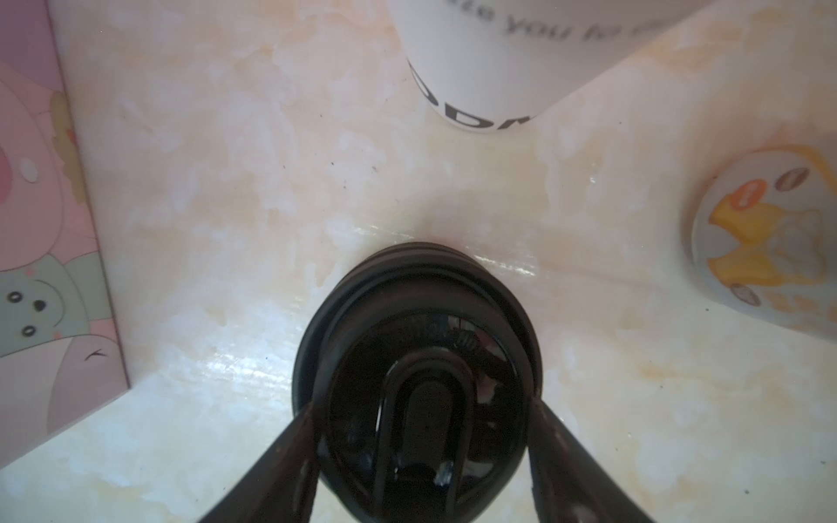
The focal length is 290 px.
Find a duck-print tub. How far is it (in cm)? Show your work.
Location: (770, 236)
Opposite edges: (762, 149), (762, 319)
Span in the image = 319 - 149 = 170 px
True span ≈ 5.8 cm
Distance from the camera = focal length × true span / span in the image = 290 × 5.8 / 170 = 9.9 cm
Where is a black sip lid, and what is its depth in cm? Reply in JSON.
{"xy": [416, 317], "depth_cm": 8.7}
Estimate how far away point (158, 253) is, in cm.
13.9
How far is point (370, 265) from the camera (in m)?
0.104
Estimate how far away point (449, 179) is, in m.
0.130
